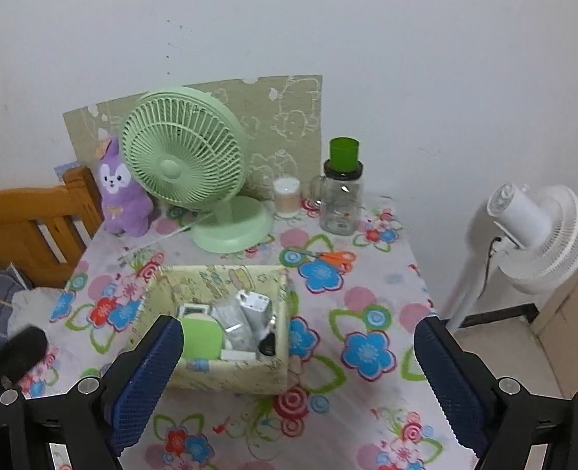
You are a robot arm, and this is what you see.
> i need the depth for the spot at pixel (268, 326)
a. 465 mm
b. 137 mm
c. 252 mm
a.
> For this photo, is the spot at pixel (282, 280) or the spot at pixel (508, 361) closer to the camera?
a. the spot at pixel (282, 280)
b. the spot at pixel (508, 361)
a.
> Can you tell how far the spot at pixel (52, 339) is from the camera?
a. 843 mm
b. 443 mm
b.
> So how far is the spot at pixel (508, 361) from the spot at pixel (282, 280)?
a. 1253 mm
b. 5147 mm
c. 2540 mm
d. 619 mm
a.
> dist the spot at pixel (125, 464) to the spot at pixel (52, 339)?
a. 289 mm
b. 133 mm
a.
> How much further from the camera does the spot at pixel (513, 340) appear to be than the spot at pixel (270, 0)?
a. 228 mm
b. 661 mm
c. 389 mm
b.
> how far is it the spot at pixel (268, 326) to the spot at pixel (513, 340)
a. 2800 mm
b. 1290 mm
b.
